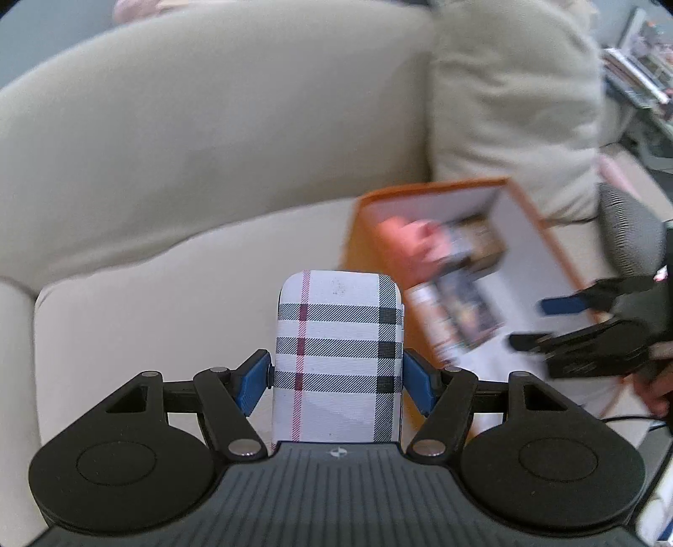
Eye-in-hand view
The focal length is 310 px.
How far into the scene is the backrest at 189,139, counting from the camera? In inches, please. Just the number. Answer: 12.3
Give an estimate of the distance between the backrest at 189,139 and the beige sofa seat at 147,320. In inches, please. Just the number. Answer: 8.7
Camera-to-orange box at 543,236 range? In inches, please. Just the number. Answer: 12.3
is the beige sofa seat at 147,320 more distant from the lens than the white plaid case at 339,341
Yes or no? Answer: yes
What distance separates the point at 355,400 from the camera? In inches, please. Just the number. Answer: 4.8
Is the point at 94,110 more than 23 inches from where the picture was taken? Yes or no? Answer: no
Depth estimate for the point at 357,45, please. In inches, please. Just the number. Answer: 12.9
